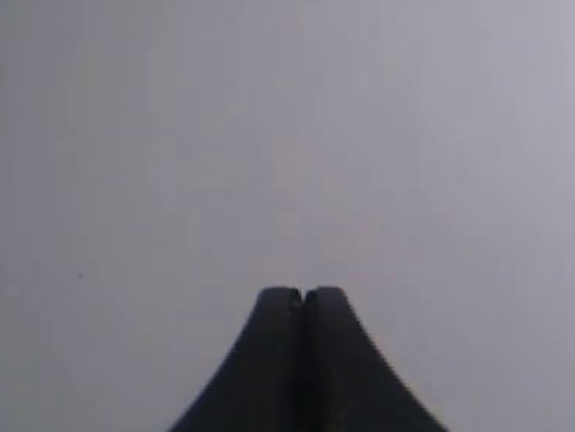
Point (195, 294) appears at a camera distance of 64 cm.
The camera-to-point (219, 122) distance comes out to 62 cm.
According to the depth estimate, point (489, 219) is 60 cm from the camera.
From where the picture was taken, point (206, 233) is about 63 cm away.
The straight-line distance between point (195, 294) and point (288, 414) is 57 cm.
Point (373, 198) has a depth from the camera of 61 cm.
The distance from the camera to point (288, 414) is 9 cm.
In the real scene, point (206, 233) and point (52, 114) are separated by 17 cm, point to point.
